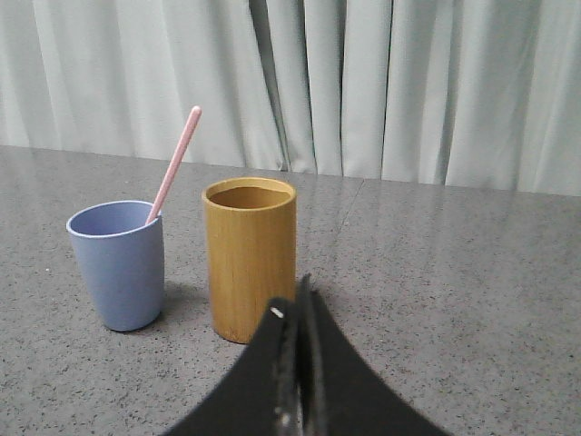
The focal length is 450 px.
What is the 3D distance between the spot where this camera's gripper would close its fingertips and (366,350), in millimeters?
297

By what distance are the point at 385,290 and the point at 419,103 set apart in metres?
0.396

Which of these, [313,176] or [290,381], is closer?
[290,381]

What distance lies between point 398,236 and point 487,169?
10.30 inches

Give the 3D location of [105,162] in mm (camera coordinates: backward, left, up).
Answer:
(-916, 371, 92)

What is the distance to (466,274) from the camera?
50.5 centimetres

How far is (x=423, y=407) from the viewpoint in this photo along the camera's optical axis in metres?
0.334

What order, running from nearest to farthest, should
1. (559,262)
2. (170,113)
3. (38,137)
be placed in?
(559,262)
(170,113)
(38,137)

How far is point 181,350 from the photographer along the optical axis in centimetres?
39.2

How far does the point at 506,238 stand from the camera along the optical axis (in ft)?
1.930

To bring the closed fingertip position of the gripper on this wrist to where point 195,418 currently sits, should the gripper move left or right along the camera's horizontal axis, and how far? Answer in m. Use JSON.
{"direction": "left", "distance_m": 0.016}

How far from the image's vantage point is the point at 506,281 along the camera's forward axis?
0.492 meters

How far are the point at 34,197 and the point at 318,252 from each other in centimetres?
49.3

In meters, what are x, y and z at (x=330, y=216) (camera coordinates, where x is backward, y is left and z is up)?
(-0.659, -0.064, -0.013)

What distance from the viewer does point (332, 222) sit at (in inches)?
25.14

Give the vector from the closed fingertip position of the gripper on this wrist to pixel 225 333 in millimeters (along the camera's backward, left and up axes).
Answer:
(-281, 58, -80)

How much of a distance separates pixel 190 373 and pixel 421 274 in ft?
0.906

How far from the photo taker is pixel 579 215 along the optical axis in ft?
2.143

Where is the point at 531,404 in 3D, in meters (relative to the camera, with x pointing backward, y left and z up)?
(-0.334, -0.181, -0.146)

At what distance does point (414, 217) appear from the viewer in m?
0.652

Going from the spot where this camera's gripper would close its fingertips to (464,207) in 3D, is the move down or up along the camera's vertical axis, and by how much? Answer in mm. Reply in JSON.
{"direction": "up", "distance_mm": 32}

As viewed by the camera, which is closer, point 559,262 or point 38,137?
point 559,262

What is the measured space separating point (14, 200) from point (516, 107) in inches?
31.92

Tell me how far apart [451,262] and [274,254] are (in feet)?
0.880

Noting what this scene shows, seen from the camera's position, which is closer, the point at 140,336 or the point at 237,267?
the point at 237,267

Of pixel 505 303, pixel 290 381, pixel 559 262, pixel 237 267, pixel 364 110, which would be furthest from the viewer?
pixel 364 110

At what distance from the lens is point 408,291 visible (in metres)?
0.475
